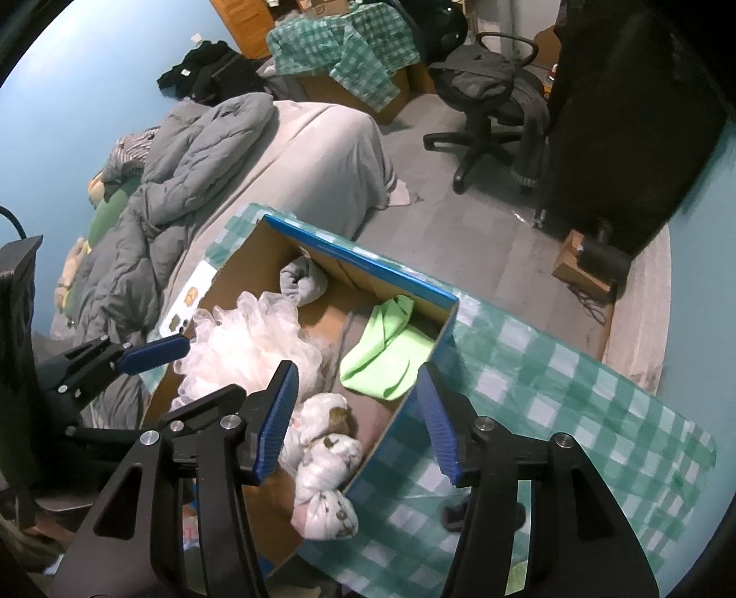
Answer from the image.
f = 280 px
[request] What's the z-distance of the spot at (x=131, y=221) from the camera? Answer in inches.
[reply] 29.2 in
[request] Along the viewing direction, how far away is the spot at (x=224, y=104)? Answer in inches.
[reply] 33.3 in
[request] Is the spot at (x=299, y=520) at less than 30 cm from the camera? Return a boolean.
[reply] True
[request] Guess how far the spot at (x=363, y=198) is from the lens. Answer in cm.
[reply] 116.8 cm
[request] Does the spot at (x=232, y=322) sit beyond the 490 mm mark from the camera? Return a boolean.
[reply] False
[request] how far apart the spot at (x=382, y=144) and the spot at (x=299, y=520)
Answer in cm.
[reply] 128.8 cm
